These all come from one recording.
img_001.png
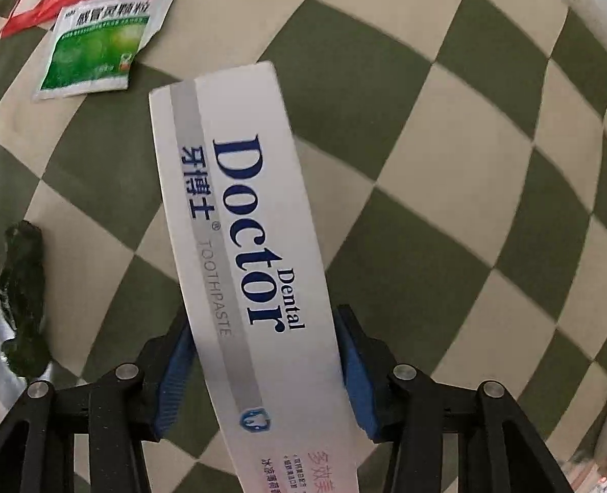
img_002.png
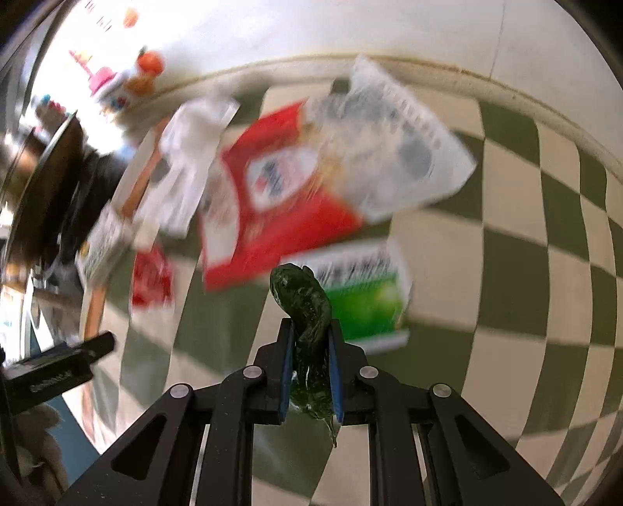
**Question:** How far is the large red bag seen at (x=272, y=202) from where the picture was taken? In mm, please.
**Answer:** It's 221 millimetres away.

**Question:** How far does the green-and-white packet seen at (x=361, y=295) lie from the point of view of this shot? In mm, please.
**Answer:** Roughly 176 millimetres.

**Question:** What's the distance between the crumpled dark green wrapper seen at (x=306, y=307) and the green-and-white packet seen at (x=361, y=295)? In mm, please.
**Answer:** I get 76 millimetres.

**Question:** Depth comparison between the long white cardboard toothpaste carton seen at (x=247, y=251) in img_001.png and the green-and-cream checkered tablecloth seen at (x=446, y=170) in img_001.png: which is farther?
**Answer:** My answer is the green-and-cream checkered tablecloth.

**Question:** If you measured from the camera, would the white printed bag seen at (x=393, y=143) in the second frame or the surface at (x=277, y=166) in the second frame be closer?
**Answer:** It looks like the white printed bag seen at (x=393, y=143) in the second frame is nearer.

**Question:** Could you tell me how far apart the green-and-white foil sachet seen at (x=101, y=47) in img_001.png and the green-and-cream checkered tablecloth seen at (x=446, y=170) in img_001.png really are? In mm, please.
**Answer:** Roughly 163 millimetres in a straight line.

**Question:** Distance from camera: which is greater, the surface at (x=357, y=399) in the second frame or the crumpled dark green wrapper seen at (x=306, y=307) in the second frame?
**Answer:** The farther one is the crumpled dark green wrapper seen at (x=306, y=307) in the second frame.

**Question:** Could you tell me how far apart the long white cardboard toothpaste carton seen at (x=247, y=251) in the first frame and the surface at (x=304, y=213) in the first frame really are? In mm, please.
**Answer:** About 19 millimetres apart.

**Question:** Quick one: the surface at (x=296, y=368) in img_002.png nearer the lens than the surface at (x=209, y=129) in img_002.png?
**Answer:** yes

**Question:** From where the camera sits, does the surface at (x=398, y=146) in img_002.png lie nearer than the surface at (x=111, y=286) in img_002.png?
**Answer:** yes

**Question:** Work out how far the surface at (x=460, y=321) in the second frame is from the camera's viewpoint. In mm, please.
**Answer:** 156 millimetres or so.

